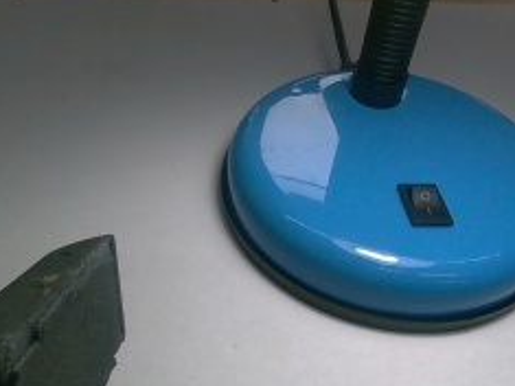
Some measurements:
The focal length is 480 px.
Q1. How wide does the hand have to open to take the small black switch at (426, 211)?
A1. 1.5 cm

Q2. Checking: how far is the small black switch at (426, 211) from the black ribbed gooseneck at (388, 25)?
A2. I get 7.9 cm.

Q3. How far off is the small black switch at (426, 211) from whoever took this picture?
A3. 16.9 cm or so.

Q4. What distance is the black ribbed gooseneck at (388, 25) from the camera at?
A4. 18.9 cm.

